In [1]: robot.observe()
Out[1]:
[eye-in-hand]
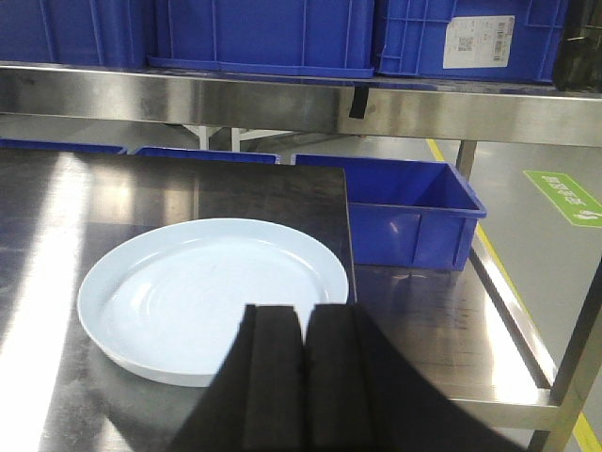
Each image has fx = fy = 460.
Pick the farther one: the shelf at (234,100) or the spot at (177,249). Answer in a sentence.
The shelf at (234,100) is deeper.
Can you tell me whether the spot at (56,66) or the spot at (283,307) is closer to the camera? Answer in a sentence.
The closer one is the spot at (283,307).
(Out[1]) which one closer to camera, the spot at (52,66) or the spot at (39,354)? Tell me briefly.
Going with the spot at (39,354).
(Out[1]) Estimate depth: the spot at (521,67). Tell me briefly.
Depth: 28.9 inches.
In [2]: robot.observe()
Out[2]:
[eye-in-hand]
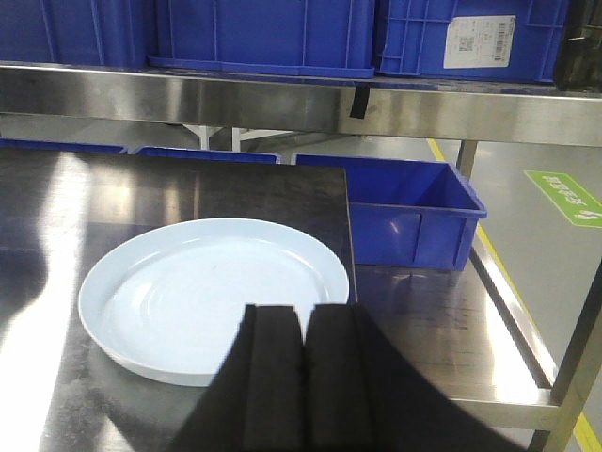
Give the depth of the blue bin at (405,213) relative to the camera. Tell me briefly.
Estimated at 42.5 inches.
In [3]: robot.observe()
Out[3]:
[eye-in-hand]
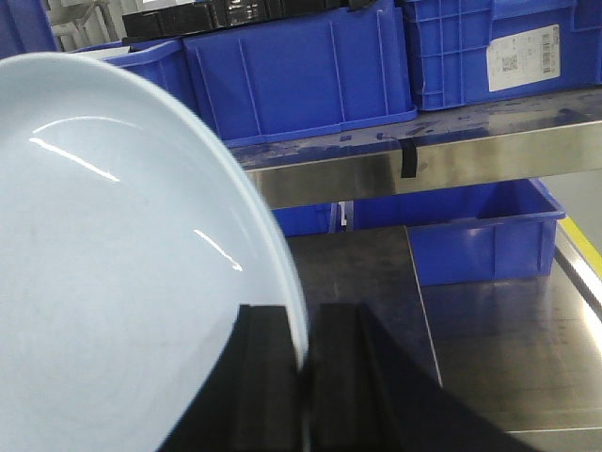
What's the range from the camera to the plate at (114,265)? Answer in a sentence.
That's 5.9 inches.
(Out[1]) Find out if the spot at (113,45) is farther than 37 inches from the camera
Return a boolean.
False
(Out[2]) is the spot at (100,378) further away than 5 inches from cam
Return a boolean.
True
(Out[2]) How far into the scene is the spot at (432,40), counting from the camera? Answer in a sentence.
That's 29.2 inches.
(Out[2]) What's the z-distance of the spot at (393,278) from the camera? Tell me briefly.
Close to 43.8 inches.
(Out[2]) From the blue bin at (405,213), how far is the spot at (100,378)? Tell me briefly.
Just about 34.8 inches.
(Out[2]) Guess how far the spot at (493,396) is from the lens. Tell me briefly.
Somewhere near 30.5 inches.
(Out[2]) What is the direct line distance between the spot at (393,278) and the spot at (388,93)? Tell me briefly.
Around 24.8 inches.
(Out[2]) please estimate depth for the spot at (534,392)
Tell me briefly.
Estimated at 31.3 inches.
